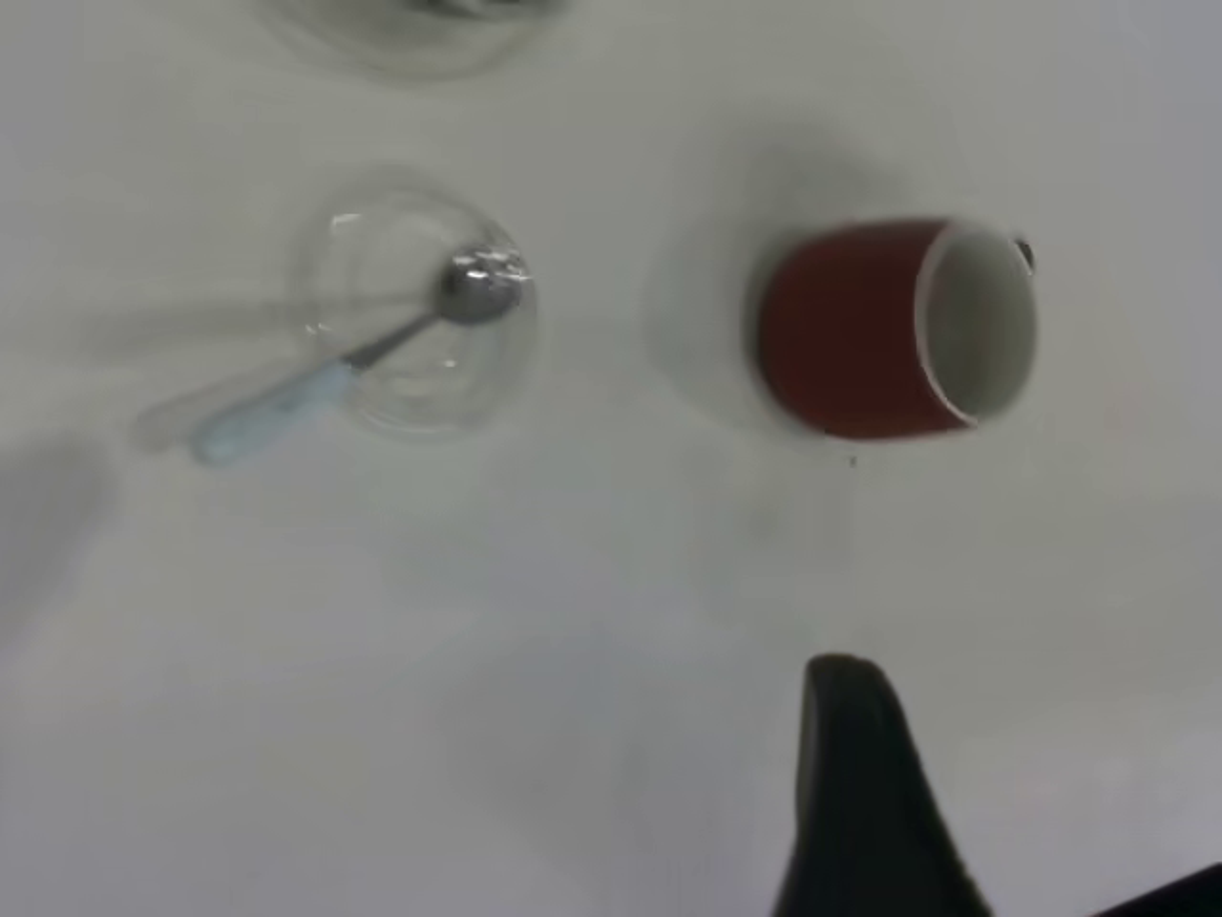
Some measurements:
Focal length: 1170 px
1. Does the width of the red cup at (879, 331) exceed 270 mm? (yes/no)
no
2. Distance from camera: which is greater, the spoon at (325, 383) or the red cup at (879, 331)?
The red cup is further away.
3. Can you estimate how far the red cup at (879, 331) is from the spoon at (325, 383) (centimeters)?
They're about 20.7 cm apart.
